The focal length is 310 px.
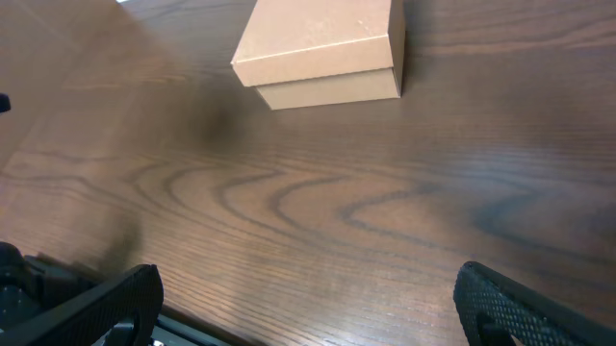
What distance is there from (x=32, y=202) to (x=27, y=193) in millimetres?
44

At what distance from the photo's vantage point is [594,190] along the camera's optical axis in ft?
0.90

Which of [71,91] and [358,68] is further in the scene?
[71,91]

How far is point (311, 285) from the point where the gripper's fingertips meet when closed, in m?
0.26

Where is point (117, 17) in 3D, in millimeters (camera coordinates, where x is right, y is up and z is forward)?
(-549, 453, 907)

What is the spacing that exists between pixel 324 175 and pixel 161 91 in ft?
1.41

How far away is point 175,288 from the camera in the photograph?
15.88 inches

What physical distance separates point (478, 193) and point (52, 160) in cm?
82.2

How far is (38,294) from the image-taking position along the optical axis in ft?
1.21

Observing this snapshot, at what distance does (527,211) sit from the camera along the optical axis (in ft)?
0.94

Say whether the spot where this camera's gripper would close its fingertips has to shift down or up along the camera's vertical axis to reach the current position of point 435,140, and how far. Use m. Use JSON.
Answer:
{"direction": "up", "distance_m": 0.070}

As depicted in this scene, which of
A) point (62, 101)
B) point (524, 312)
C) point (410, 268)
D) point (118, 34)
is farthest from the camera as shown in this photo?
point (118, 34)

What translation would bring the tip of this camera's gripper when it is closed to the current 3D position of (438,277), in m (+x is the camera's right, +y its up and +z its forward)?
(0.126, -0.065, 0.198)

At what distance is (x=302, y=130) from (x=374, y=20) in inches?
6.64

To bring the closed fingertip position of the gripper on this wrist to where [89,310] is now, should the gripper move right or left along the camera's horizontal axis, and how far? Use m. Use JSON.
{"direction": "left", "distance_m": 0.047}

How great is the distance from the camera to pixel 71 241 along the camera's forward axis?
53.1 centimetres

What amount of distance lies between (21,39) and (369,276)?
102.0cm

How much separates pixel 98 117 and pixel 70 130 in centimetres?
8.9

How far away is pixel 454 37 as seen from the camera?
0.41 m

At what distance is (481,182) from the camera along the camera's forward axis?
0.32 m

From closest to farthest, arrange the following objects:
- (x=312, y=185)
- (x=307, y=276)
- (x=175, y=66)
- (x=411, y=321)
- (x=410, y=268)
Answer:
(x=411, y=321) < (x=410, y=268) < (x=307, y=276) < (x=312, y=185) < (x=175, y=66)

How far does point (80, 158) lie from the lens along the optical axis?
64.1cm

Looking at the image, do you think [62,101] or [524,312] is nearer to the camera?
[524,312]

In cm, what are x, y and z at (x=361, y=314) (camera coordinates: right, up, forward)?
(5.5, -14.0, 30.4)

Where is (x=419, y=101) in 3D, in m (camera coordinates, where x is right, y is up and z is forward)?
(0.141, 0.087, 0.385)

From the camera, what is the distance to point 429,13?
441 mm
